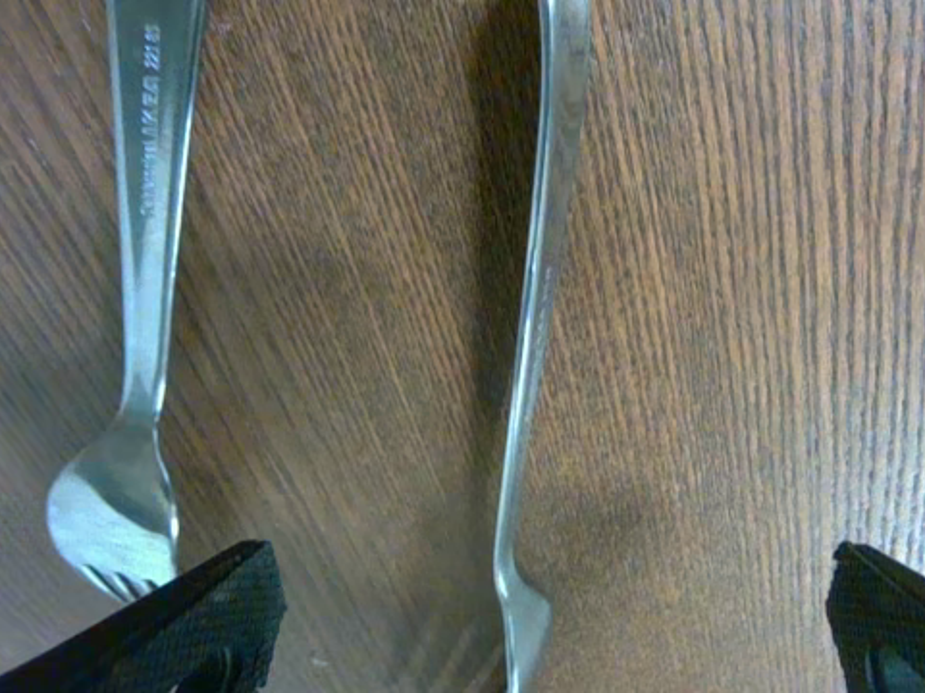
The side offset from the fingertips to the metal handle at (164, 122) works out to 6 centimetres to the left.
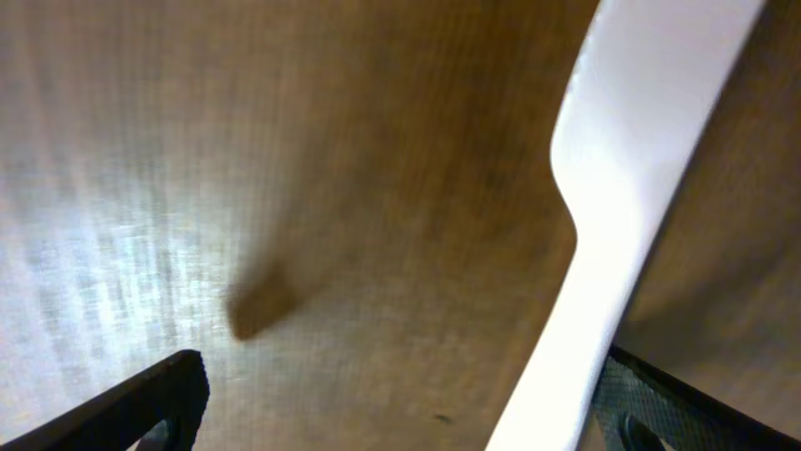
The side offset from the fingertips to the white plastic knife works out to 4 centimetres to the right.
